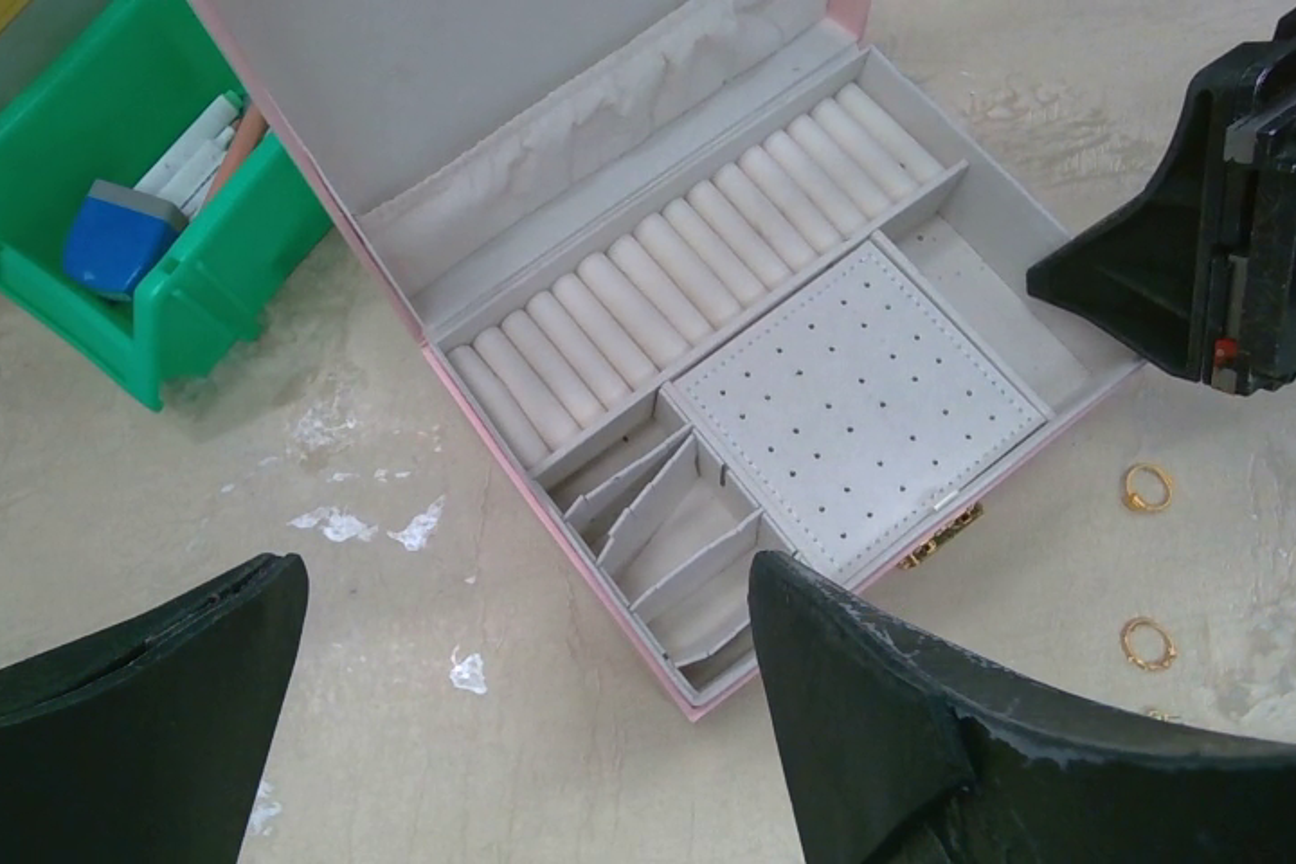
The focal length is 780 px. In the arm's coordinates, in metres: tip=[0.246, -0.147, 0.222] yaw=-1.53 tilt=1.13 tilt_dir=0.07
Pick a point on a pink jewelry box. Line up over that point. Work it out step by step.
Pink jewelry box: at (697, 243)
Where the gripper would land: (569, 631)
Gap right in the picture: about 0.055 m
Gap up in the picture: about 0.148 m
Picture right, in the arm's axes = (cos(yaw), sin(yaw)) = (cos(-1.53), sin(-1.53)) = (0.041, -0.999)
Picture up, in the arm's axes = (-sin(yaw), cos(yaw)) = (0.999, 0.041)
Move = gap right * picture right + gap up * picture up = 0.055 * (0.041, -0.999) + 0.148 * (0.999, 0.041) = (0.150, -0.049) m
New position = tip + move = (0.246, -0.147) + (0.150, -0.049) = (0.396, -0.196) m
Length of the move = sqrt(0.150^2 + (-0.049)^2) = 0.158 m
Lined up already (within 0.02 m)? 0.158 >= 0.02, so no
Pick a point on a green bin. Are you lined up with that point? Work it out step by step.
Green bin: at (89, 126)
Where the gripper would land: (569, 631)
Gap right in the picture: about -0.227 m
Gap up in the picture: about 0.229 m
Picture right, in the arm's axes = (cos(yaw), sin(yaw)) = (cos(-1.53), sin(-1.53)) = (0.041, -0.999)
Picture up, in the arm's axes = (-sin(yaw), cos(yaw)) = (0.999, 0.041)
Move = gap right * picture right + gap up * picture up = -0.227 * (0.041, -0.999) + 0.229 * (0.999, 0.041) = (0.219, 0.236) m
New position = tip + move = (0.246, -0.147) + (0.219, 0.236) = (0.465, 0.089) m
Length of the move = sqrt(0.219^2 + 0.236^2) = 0.322 m
Lined up (within 0.02 m)? 0.322 >= 0.02, so no
